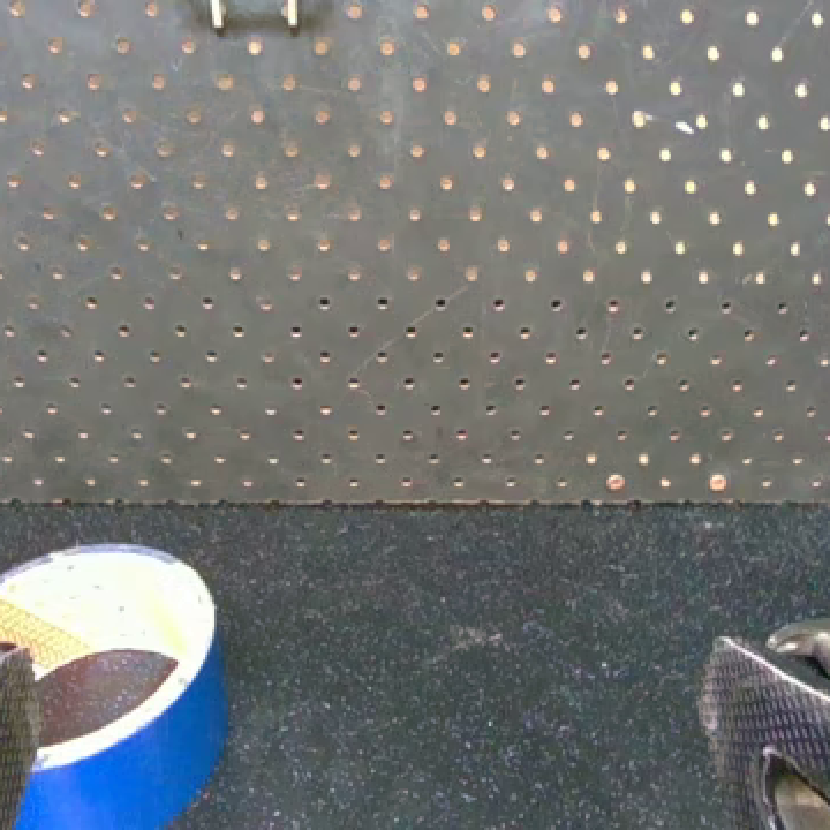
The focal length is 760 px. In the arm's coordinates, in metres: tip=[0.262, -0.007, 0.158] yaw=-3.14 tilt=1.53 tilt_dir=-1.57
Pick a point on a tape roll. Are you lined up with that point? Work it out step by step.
Tape roll: pixel (91, 676)
Going straight down, the gripper lands: below the image
Error right in the image ≈ -0.107 m
Error up in the image ≈ 0.124 m
Image right, in the arm's axes = (cos(yaw), sin(yaw)) = (cos(-3.14), sin(-3.14)) = (-1.000, -0.002)
Image up, in the arm's axes = (-sin(yaw), cos(yaw)) = (0.002, -1.000)
Move = error right × image right + error up × image up = -0.107 × (-1.000, -0.002) + 0.124 × (0.002, -1.000) = (0.107, -0.124) m
New position = tip + move = (0.262, -0.007) + (0.107, -0.124) = (0.369, -0.131) m
Distance to move = √(0.107² + (-0.124)²) = 0.164 m
Lined up (within 0.02 m)? 0.164 ≥ 0.02, so no
